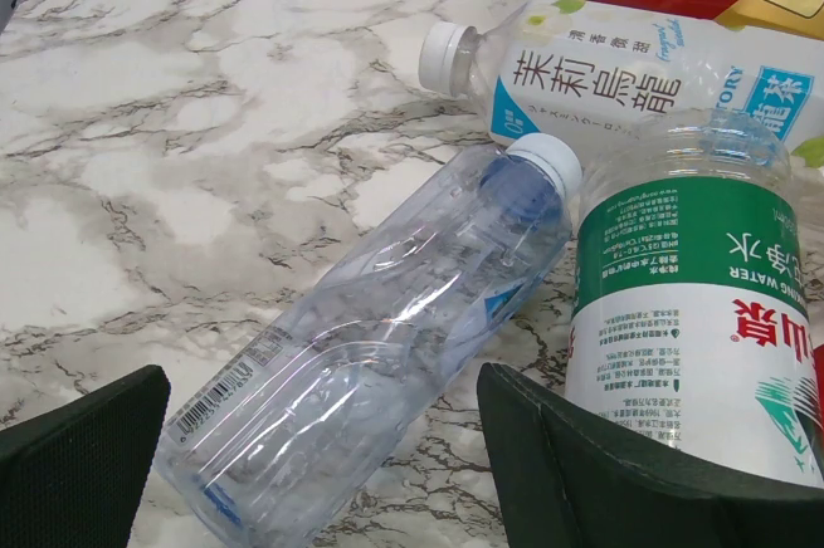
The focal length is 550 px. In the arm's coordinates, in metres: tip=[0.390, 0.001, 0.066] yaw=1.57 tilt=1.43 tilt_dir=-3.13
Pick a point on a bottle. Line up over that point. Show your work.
Bottle: pixel (277, 440)
Spot straight below the gripper: (328, 398)
Error right in the image ≈ -0.014 m
Error up in the image ≈ -0.012 m
Image right, in the arm's axes = (cos(yaw), sin(yaw)) = (cos(1.57), sin(1.57)) = (0.001, 1.000)
Image up, in the arm's axes = (-sin(yaw), cos(yaw)) = (-1.000, 0.001)
Move = error right × image right + error up × image up = -0.014 × (0.001, 1.000) + (-0.012) × (-1.000, 0.001) = (0.012, -0.014) m
Target = tip + move = (0.390, 0.001) + (0.012, -0.014) = (0.402, -0.013) m
Distance to move = √(0.012² + (-0.014)²) = 0.018 m
Lined up to begin with (within 0.02 m)? 0.018 < 0.02, so yes
